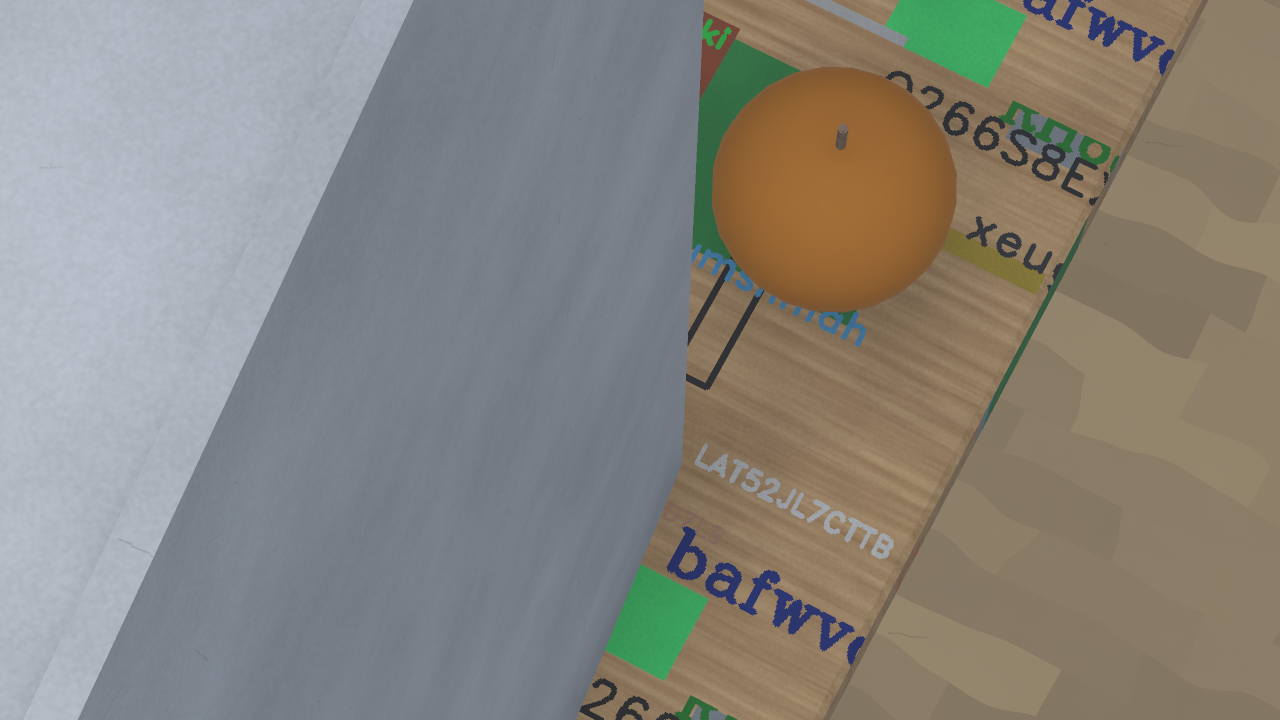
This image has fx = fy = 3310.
[request] distance camera the point at 867,706
Use metres. A rough figure will do.
[reply] 1.5 metres
[request] Quick one: depth of the point at 1155,291? Use metres. A rough figure will do.
[reply] 1.6 metres
[request] What depth does the camera see the point at 124,258 at? Use metres. A rough figure will do.
[reply] 0.4 metres
[request] Please report the distance between the lens and the point at 991,679. Use metres. A rough figure will do.
[reply] 1.5 metres
[request] What's the camera's distance to the point at 955,501? Use metres. A rough figure will do.
[reply] 1.5 metres
[request] Where along the depth axis is the point at 603,98, counting from the camera? Use metres. A rough figure will do.
[reply] 0.5 metres
